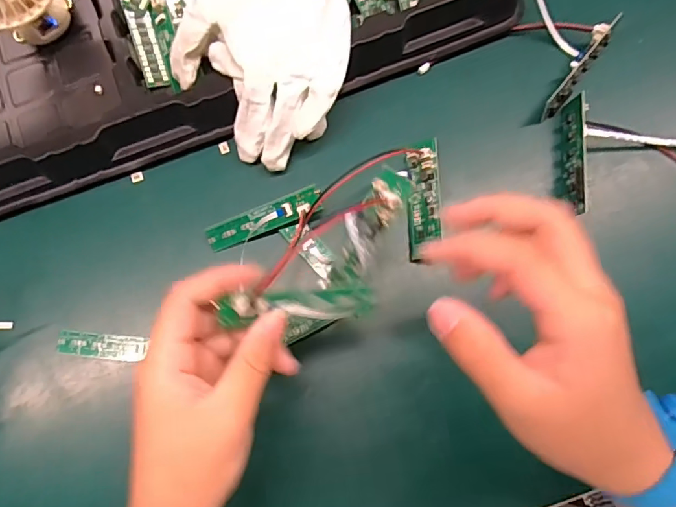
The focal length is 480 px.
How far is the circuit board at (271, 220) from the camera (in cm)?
32.6
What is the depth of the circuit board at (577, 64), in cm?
33.4
